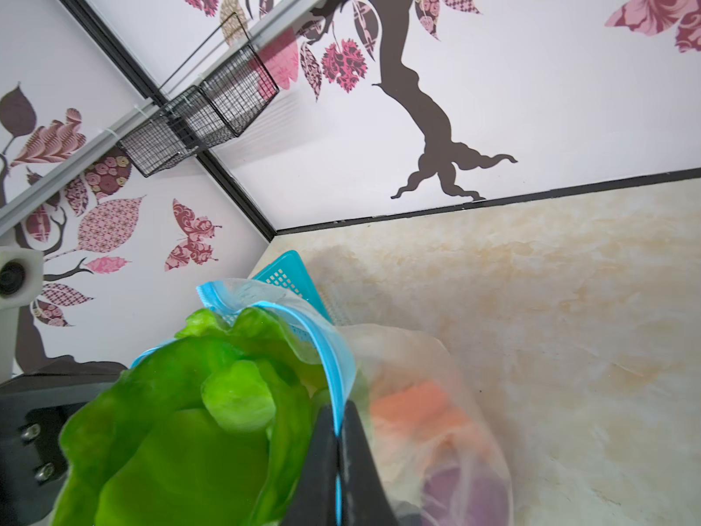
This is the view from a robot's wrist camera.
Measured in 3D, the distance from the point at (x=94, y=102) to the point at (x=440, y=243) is 78.9 cm.
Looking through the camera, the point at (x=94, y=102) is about 60.7 cm away.
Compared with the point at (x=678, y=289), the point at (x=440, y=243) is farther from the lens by 21.4 cm.
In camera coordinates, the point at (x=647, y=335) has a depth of 33.0 cm.
